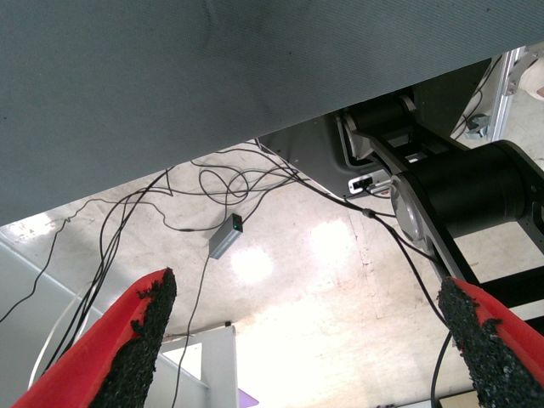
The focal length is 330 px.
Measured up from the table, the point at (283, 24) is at 0cm.
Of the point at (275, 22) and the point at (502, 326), the point at (502, 326) is higher.
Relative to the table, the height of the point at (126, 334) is 14cm.
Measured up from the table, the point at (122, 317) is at 14cm.
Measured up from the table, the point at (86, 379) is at 15cm.
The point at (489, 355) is 15cm above the table.
